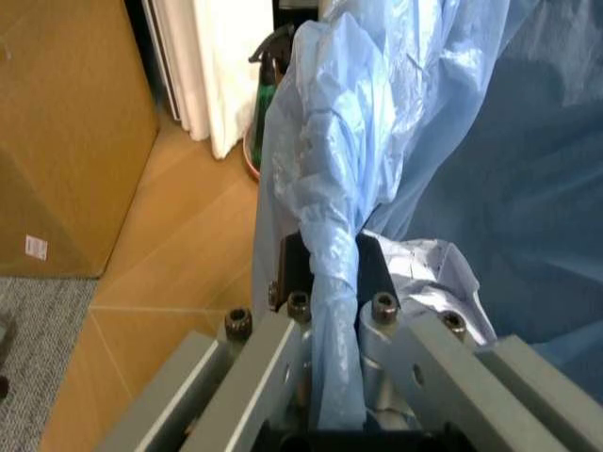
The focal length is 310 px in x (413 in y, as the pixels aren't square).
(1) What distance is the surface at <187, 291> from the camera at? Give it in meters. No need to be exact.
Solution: 0.54 m
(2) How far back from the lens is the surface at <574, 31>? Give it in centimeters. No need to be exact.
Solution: 16 cm
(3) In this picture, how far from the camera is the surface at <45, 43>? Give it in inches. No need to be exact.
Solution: 16 in
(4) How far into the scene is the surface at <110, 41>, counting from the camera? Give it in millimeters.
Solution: 538 mm
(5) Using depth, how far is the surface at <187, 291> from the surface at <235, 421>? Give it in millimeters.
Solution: 520 mm
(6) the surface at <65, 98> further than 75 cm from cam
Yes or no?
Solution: no
